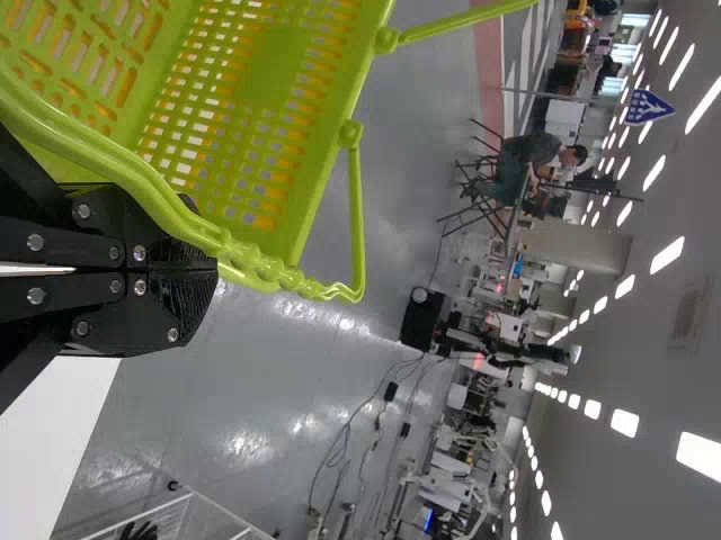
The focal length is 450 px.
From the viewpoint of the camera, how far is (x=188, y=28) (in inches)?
15.40

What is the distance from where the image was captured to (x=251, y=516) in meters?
2.469

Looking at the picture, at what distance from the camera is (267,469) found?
2.508m

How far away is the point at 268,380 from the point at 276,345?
0.620 feet

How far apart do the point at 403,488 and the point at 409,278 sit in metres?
4.427

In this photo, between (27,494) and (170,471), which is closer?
(27,494)

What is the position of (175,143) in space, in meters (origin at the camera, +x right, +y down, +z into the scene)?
(-0.159, -0.104, 0.369)

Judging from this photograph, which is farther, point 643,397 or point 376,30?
point 643,397

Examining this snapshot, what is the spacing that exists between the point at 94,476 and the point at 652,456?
200.82 inches

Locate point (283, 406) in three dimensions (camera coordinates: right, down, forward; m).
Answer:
(-0.459, 0.782, 2.477)

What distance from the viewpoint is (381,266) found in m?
3.335

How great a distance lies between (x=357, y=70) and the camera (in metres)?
0.347

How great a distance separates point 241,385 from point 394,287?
2002mm

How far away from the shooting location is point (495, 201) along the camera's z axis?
496.7 centimetres

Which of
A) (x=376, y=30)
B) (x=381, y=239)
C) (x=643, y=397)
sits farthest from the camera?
(x=643, y=397)

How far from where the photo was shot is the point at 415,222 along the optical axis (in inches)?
151.18

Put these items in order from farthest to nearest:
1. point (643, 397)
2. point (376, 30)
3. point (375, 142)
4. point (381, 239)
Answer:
point (643, 397)
point (381, 239)
point (375, 142)
point (376, 30)

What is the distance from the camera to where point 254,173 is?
348mm

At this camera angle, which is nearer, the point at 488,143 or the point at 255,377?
the point at 255,377

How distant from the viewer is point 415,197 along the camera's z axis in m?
3.657

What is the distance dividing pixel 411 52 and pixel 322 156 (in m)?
2.828

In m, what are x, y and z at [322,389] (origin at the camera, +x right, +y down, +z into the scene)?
(-0.283, 0.814, 2.940)

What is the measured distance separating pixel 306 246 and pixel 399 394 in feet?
10.572
